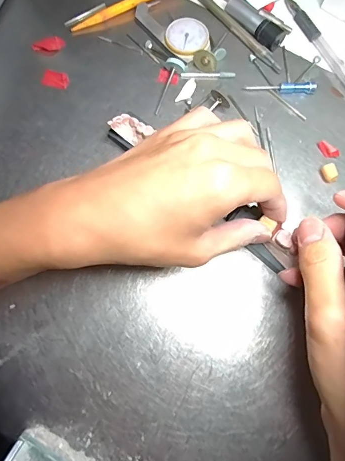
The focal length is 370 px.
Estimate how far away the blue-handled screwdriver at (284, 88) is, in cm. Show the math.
Edges: (243, 88), (316, 88)
Actual span across the view ≈ 6.1 cm
Apparent span = 316 − 243 = 73 px
Distance from the camera = focal length × actual span / apparent span = 370 × 6.1 / 73 = 30.9 cm
